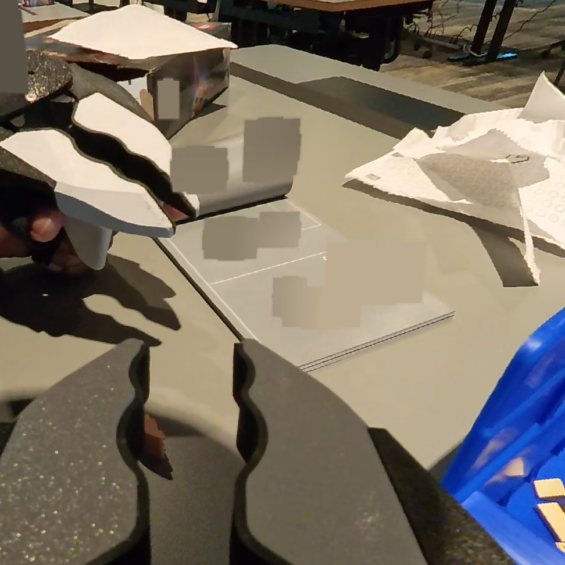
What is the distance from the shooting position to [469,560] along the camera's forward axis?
0.227 ft

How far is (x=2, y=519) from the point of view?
60 millimetres

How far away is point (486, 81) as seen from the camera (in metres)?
4.430

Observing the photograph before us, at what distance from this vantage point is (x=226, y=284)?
315 millimetres

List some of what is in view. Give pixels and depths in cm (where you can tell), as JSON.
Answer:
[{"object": "page", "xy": [241, 192]}, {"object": "dark box", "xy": [199, 74], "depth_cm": 61.6}, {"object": "open instruction booklet", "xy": [380, 334], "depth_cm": 28.6}]

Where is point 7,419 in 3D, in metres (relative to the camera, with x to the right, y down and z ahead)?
(-0.138, 0.068, 0.202)

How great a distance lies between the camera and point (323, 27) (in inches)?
104.59

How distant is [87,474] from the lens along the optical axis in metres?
0.072

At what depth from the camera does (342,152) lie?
0.544m

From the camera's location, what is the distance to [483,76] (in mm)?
4538
